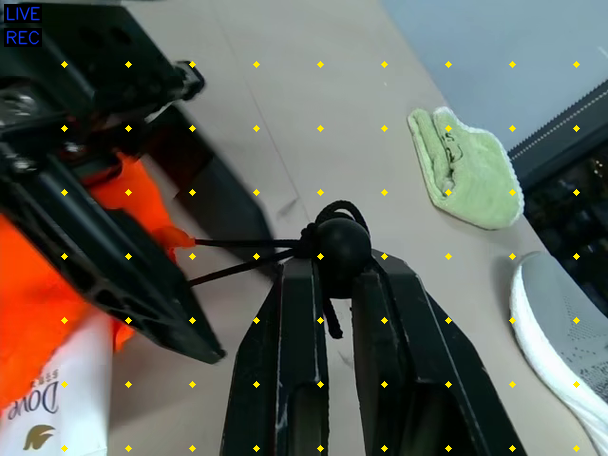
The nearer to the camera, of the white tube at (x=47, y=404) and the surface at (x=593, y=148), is the white tube at (x=47, y=404).
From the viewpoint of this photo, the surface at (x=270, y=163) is 31.8 centimetres away.
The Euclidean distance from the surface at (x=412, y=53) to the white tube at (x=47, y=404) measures 67.6 centimetres.
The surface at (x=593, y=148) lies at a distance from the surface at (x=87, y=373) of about 77.9 centimetres.
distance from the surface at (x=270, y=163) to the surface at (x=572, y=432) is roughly 36.4 centimetres
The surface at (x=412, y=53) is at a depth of 63.3 centimetres.
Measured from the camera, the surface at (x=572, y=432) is 33.5 centimetres away.
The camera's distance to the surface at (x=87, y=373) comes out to 15.5 centimetres.
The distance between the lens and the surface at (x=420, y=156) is 44.6 centimetres.
